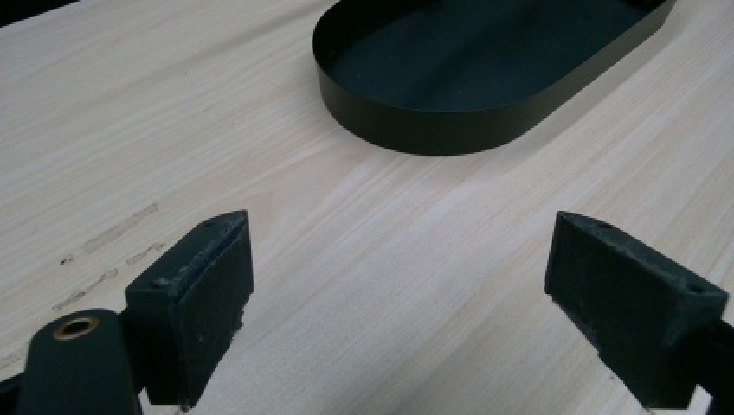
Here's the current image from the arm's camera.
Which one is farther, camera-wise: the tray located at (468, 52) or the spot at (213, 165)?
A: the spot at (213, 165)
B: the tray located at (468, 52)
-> B
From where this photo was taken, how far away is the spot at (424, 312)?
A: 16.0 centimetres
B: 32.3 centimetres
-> A
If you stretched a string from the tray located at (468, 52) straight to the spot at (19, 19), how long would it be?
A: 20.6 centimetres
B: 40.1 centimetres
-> B
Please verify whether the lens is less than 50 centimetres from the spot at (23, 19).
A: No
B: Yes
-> B
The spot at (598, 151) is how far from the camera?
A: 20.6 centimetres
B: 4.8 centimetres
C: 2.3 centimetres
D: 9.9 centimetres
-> A
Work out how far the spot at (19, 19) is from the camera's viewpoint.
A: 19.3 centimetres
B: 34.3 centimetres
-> B
